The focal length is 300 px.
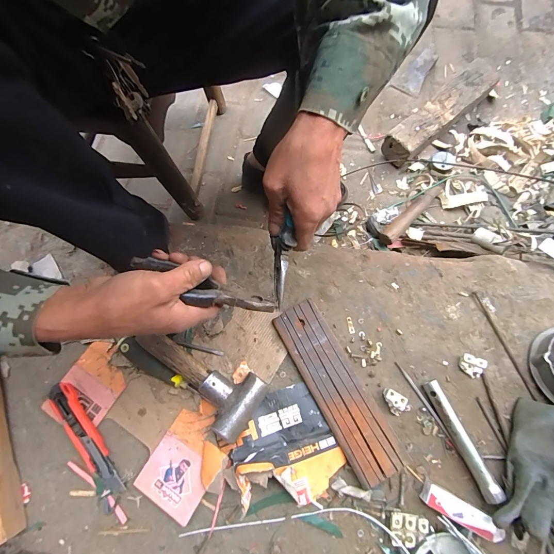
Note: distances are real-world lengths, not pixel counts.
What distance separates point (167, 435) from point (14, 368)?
11.06 inches

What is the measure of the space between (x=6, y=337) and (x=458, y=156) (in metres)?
0.96

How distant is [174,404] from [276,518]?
20.9 cm

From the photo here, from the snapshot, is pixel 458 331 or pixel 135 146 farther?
pixel 135 146

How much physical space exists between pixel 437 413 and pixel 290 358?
22.3 centimetres

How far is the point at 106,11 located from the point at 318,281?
416 millimetres

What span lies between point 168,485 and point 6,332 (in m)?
0.31

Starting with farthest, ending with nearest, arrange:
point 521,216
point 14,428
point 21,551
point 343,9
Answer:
1. point 521,216
2. point 14,428
3. point 21,551
4. point 343,9

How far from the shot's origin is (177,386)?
454 millimetres

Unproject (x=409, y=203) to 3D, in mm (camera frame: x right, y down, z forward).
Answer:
(326, -181, 741)

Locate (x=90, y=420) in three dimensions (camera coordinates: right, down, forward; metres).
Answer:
(-0.275, 0.212, 0.444)

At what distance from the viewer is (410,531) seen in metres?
0.38

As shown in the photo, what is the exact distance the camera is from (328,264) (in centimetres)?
54.1

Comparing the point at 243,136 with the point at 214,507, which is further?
the point at 243,136

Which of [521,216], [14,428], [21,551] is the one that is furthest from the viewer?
[521,216]

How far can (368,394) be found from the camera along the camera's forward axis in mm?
439

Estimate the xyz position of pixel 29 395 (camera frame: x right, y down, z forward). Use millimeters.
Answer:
(-386, 184, 470)

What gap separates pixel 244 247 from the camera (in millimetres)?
554

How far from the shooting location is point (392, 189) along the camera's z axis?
2.510 ft

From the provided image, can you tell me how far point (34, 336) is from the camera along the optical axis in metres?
0.24

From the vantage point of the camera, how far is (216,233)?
0.57 metres

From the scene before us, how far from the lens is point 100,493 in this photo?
1.385 ft

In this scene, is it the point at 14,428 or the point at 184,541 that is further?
the point at 14,428
